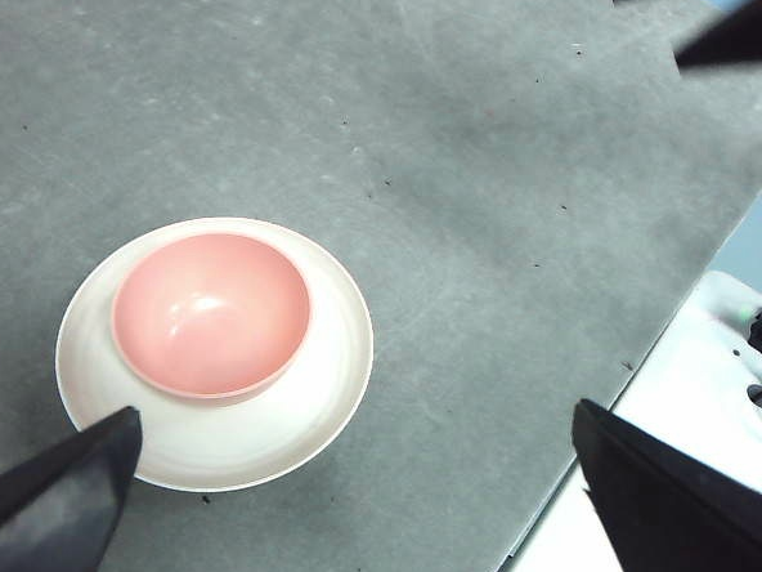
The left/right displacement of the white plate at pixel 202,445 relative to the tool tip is 9.8 centimeters left.
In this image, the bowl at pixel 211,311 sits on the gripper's left.
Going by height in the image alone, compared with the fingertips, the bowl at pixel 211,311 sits higher.
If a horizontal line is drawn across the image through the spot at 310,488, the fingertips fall above it.
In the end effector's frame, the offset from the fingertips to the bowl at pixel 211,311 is 10.6 centimeters left, 9.6 centimeters down and 27.6 centimeters forward.
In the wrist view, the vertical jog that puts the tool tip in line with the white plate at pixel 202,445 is 15.1 centimeters down.
